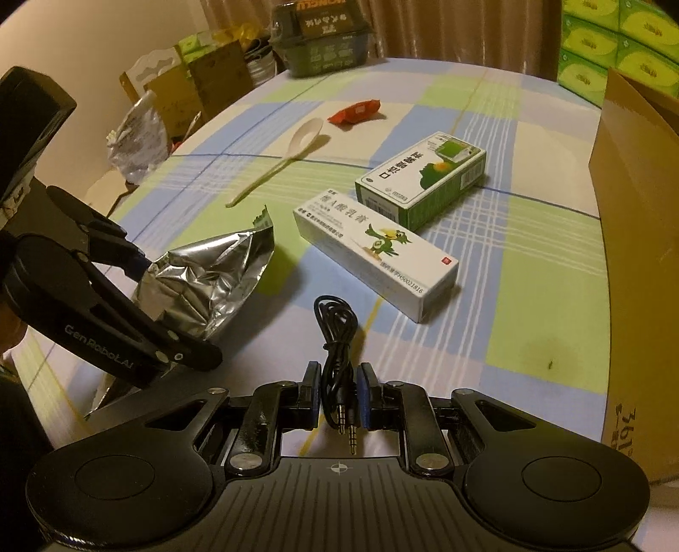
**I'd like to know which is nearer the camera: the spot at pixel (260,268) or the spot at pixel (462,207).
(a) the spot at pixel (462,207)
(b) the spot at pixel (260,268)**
b

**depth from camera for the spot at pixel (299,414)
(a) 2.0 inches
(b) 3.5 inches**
b

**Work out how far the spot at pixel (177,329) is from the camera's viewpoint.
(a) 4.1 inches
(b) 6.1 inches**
b

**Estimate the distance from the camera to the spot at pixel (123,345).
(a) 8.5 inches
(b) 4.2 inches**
b

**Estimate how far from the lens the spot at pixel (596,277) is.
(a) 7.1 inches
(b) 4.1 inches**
a

